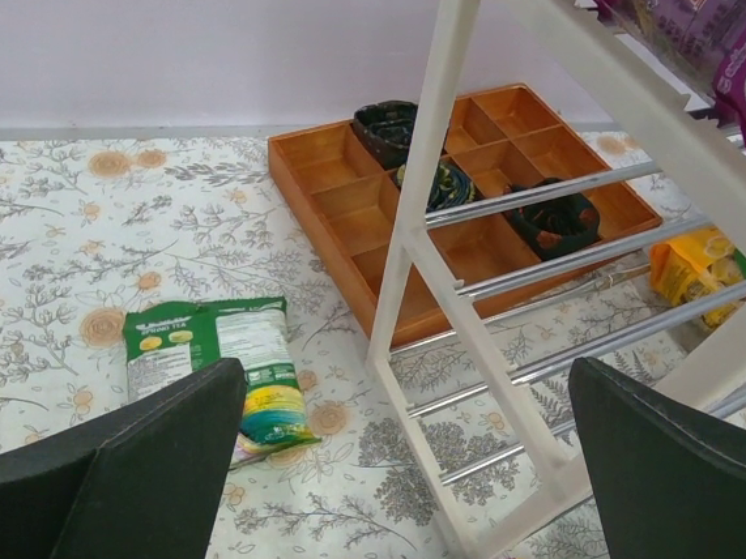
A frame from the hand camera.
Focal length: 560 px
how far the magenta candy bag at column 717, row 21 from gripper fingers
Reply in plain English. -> Around 12.1 centimetres to the magenta candy bag at column 717, row 21.
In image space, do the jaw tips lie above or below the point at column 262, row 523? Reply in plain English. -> The jaw tips appear above the point at column 262, row 523 in the image.
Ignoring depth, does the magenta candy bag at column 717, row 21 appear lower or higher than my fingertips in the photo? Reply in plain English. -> The magenta candy bag at column 717, row 21 is higher in the photo.
